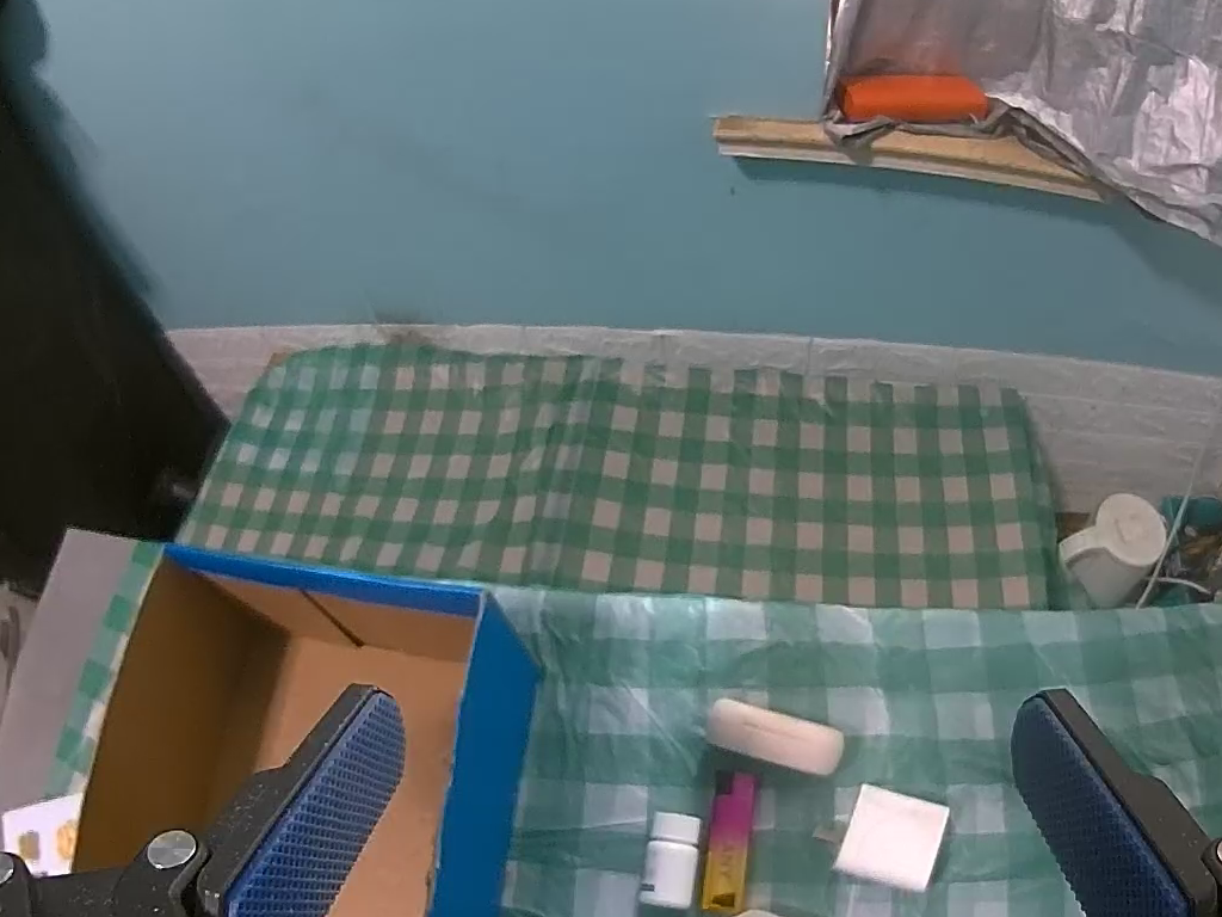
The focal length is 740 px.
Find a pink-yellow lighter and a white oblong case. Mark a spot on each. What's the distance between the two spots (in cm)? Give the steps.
Pink-yellow lighter: pixel (727, 845), depth ≈ 35.7 cm
White oblong case: pixel (775, 736), depth ≈ 36.4 cm
Difference in the image plane ≈ 6.6 cm
Depth difference = 36.4 − 35.7 = 0.7 cm
Distance = √(difference in the image plane² + depth difference²) = √(6.6² + 0.7²) = 6.6 cm
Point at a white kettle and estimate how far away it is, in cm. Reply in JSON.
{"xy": [1117, 545], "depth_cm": 94.1}
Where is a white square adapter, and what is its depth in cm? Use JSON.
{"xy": [892, 832], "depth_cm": 34.1}
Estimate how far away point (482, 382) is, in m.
0.98
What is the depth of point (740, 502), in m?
0.88
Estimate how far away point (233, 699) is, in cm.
40.8
